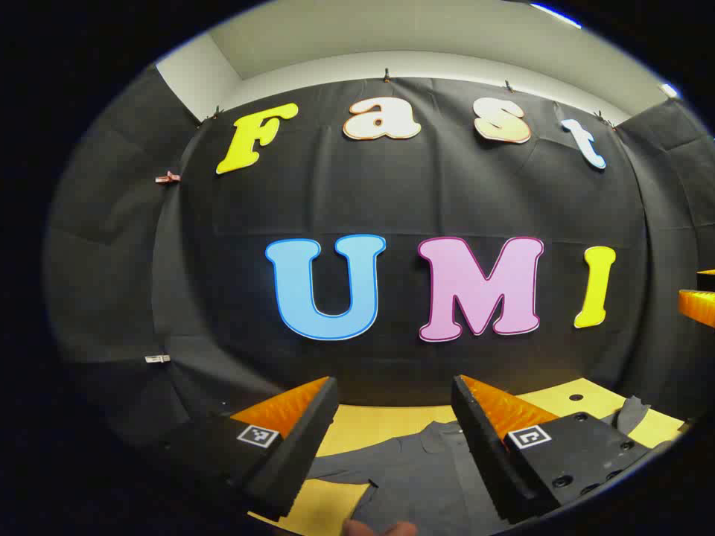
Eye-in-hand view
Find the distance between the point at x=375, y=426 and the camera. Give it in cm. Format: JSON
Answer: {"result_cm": 57.1}
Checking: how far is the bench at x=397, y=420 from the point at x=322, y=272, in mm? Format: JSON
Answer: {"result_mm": 559}
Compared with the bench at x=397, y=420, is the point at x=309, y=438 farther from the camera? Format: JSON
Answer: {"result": false}
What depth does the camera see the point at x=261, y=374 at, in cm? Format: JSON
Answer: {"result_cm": 71.6}
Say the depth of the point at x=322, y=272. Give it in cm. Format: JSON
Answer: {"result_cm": 62.1}
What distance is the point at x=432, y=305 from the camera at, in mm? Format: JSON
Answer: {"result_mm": 570}
